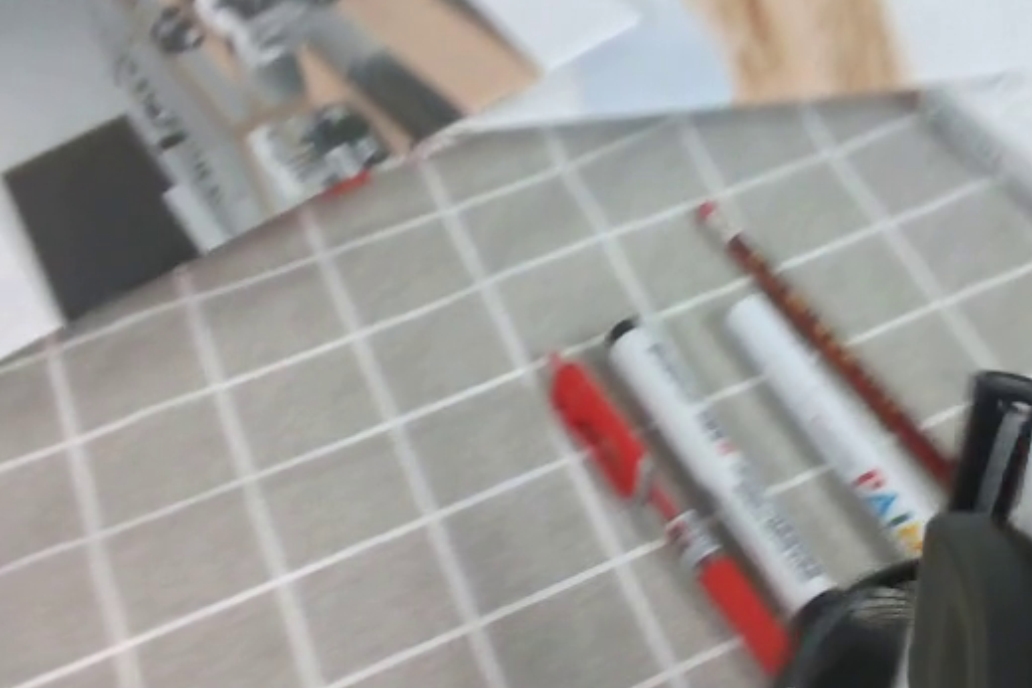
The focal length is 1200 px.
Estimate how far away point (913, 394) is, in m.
0.410
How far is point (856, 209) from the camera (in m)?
0.453
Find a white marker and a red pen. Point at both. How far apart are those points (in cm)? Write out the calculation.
White marker: pixel (846, 442), depth ≈ 38.9 cm
Red pen: pixel (581, 402), depth ≈ 39.8 cm
Offset across the image ≈ 8.7 cm
Depth offset = 39.8 - 38.9 = 0.9 cm
Straight-line distance = sqrt(offset across the image^2 + depth offset^2) = sqrt(8.7^2 + 0.9^2) = 8.7 cm
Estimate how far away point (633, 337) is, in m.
0.405
